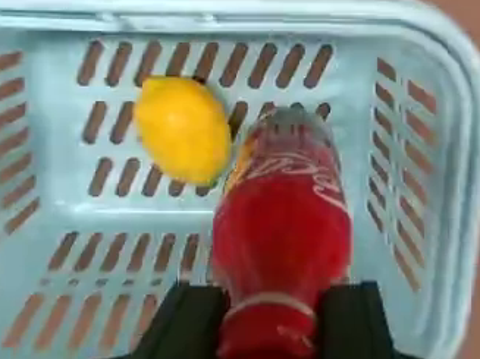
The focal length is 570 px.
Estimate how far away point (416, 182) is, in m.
0.35
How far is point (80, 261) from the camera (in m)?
0.42
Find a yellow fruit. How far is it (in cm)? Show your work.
Position in the image: (182, 129)
Opposite edges: (179, 181), (185, 78)
Apparent span = sqrt((185 - 179)^2 + (181 - 78)^2) = 103 px
Real span ≈ 7.5 cm
Distance from the camera = focal length * real span / apparent span = 570 * 7.5 / 103 = 41.5 cm
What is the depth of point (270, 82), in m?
0.45
